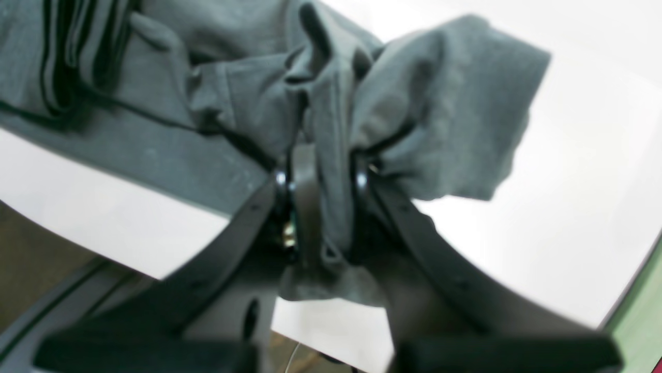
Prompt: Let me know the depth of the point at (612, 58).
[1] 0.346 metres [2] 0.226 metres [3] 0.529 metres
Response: [2]

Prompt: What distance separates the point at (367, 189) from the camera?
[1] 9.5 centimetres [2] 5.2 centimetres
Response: [1]

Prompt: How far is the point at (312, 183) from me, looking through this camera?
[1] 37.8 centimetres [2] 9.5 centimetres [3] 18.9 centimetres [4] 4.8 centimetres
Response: [2]

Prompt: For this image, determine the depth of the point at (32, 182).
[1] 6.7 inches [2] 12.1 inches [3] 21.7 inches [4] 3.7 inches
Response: [1]

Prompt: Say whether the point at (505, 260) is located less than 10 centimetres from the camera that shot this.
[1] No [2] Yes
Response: [1]

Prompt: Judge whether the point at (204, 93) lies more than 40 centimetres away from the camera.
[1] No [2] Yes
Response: [1]

